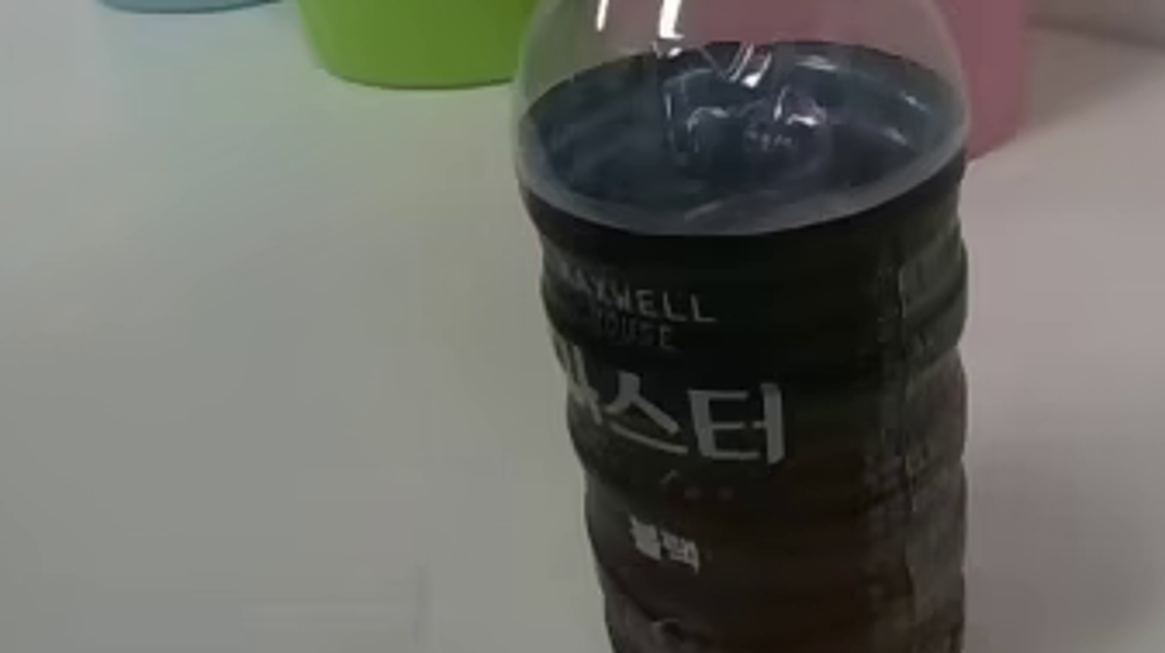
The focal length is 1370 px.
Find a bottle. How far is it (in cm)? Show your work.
Location: (748, 278)
Opposite edges: (534, 221), (959, 221)
Apparent span = 959 - 534 = 425 px
Physical span ≈ 6.1 cm
Distance = focal length * physical span / apparent span = 1370 * 6.1 / 425 = 19.7 cm
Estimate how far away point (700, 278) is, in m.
0.180
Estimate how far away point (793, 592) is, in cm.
21.3
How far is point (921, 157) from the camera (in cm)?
18.6
